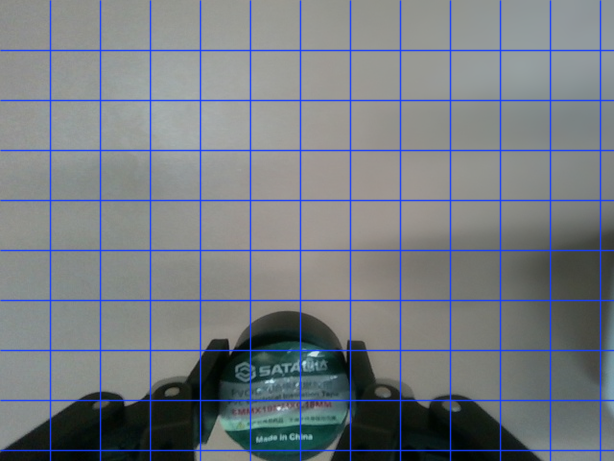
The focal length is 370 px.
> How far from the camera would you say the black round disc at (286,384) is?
13.2 centimeters
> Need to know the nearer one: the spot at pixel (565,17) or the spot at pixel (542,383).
the spot at pixel (565,17)
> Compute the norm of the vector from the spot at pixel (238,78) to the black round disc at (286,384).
19.5 centimeters
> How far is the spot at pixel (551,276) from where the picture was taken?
25.5 centimeters
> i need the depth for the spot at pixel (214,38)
23.7 centimeters
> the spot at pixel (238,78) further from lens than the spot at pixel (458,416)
yes
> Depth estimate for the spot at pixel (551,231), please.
24.6 centimeters
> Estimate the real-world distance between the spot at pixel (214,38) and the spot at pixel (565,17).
20.9 centimeters
